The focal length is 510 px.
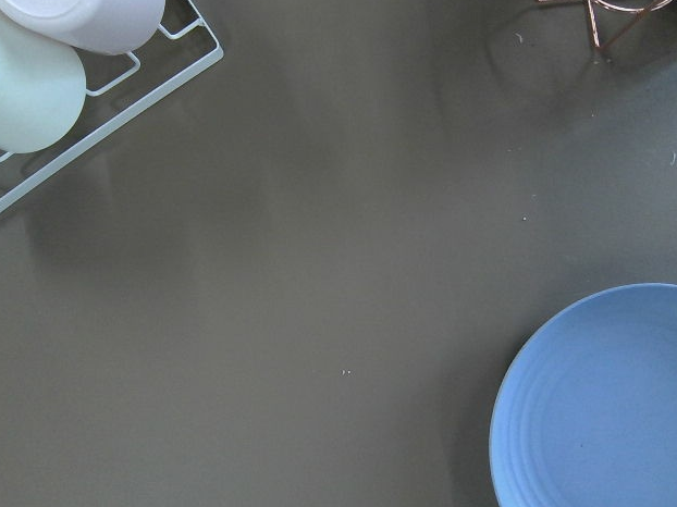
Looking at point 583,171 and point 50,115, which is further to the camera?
point 583,171

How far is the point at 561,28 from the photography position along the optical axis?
384mm

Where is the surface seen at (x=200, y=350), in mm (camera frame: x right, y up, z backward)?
(-102, -72, -375)

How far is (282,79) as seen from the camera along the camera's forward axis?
38.5cm

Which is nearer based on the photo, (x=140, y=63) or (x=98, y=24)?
(x=98, y=24)

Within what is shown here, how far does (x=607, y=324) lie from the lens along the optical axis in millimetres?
370

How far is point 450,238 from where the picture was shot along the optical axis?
0.378m

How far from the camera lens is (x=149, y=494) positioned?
370 millimetres

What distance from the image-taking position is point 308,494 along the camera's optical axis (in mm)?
369

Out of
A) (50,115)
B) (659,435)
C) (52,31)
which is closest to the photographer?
(52,31)

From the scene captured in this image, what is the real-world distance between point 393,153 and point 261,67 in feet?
0.392

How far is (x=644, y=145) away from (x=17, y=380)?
1.643ft

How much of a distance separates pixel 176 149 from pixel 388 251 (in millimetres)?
177

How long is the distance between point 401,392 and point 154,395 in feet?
0.599

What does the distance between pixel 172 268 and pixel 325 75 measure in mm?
186

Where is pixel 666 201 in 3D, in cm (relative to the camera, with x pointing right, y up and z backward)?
(24.5, 3.9, -37.8)

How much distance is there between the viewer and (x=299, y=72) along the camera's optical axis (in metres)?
0.385

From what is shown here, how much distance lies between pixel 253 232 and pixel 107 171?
12.0 cm

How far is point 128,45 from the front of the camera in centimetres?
30.6

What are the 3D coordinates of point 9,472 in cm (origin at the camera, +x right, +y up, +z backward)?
(-24.4, -16.3, -37.2)

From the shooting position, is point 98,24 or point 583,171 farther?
point 583,171

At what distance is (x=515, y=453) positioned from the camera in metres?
0.361

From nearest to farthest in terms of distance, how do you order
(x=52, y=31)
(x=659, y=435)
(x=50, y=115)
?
(x=52, y=31), (x=50, y=115), (x=659, y=435)
